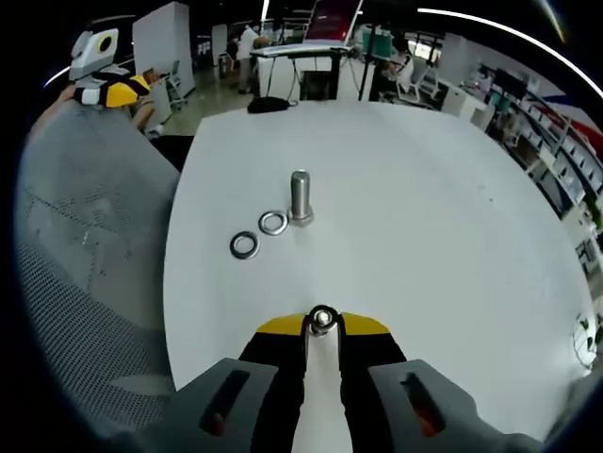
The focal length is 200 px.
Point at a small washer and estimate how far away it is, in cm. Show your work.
Position in the image: (267, 216)
Endpoints: (258, 223), (287, 223)
Span in pixels = 287 − 258 = 29 px
Actual span ≈ 3.6 cm
Depth = focal length × actual span ÷ span in pixels = 200 × 3.6 ÷ 29 = 24.8 cm
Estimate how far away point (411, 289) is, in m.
0.19
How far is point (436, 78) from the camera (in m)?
2.37
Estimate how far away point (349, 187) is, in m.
0.28
